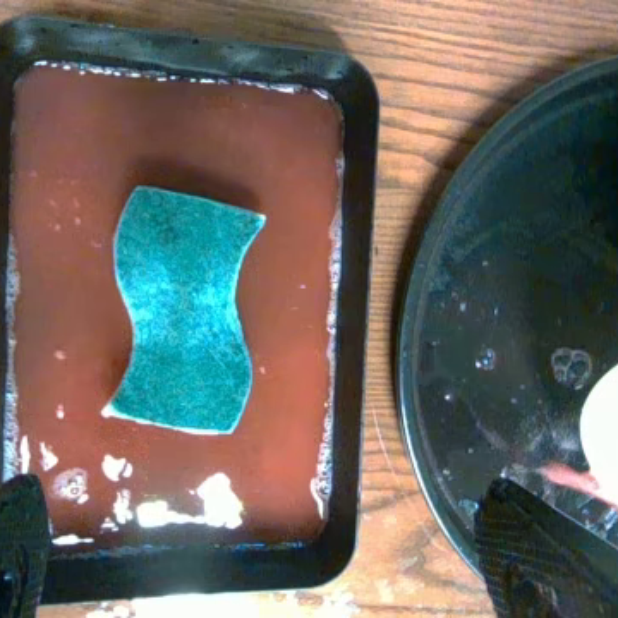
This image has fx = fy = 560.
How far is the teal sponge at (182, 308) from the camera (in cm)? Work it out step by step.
Physical size ≈ 12.3 cm
Edges: (172, 427), (193, 197)
Size in pixels = √((193 − 172)² + (427 − 197)²) = 231 px
Depth = focal length × physical size ÷ size in pixels = 560 × 12.3 ÷ 231 = 29.8 cm
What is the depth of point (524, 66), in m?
0.33
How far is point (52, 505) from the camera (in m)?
0.29
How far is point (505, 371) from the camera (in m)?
0.33
